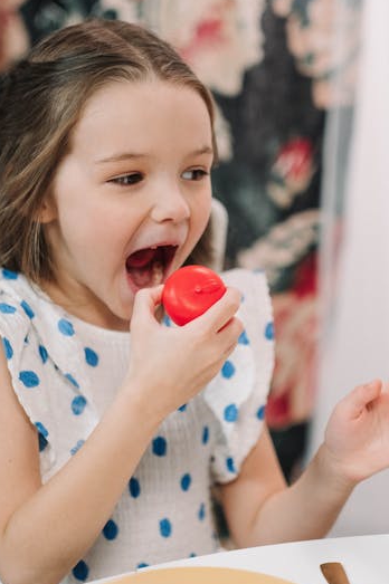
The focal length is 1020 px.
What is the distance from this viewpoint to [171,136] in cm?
93

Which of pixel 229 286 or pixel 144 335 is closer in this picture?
pixel 144 335

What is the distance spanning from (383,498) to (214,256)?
0.89 meters

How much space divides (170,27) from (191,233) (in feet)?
2.78

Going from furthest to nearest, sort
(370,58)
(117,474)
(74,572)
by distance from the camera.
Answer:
(370,58) > (74,572) > (117,474)

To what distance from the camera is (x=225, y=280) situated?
114 cm

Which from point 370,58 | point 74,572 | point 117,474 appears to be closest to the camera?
point 117,474

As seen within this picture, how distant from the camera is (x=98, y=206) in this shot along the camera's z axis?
924 millimetres

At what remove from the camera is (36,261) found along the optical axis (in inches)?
40.0

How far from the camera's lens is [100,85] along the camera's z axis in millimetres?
944

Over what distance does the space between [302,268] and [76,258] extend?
98 cm

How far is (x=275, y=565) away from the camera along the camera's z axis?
2.19 feet

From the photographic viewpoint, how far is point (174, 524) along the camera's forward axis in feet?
3.42

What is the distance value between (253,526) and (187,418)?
128 mm

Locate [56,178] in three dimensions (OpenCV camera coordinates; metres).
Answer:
(-0.13, -0.11, 0.97)

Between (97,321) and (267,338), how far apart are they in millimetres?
206

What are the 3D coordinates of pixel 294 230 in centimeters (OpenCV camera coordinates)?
(18, -11, 187)

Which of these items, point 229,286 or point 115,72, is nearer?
point 115,72

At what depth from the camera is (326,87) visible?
1813 millimetres

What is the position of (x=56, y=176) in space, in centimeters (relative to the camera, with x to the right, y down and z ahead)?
(-13, -11, 97)

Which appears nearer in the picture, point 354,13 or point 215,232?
point 215,232

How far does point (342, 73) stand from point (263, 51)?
5.6 inches

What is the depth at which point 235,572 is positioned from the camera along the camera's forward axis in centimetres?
63
